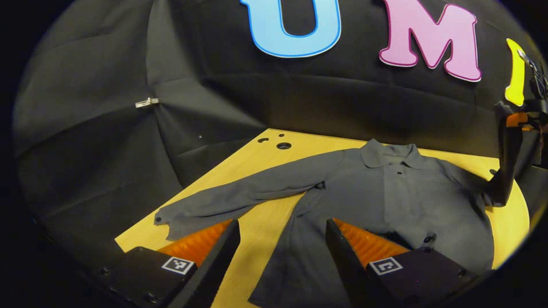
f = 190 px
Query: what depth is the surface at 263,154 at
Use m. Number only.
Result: 0.623
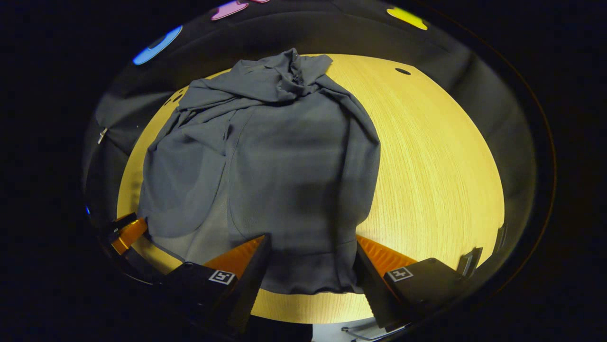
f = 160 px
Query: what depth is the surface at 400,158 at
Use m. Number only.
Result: 0.174
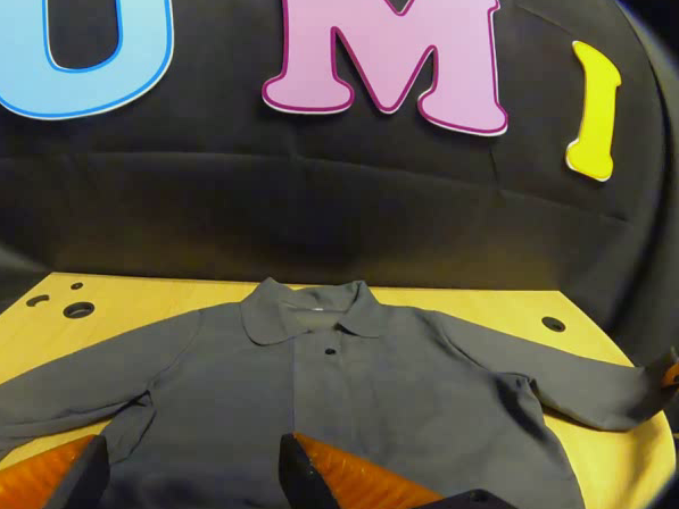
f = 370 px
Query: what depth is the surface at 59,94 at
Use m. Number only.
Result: 0.335
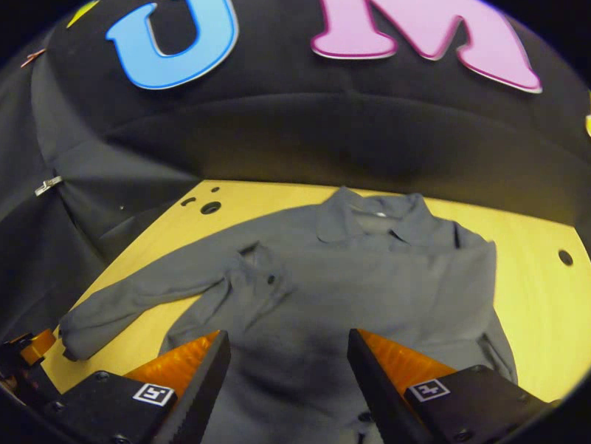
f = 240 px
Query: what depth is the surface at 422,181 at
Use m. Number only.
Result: 0.436
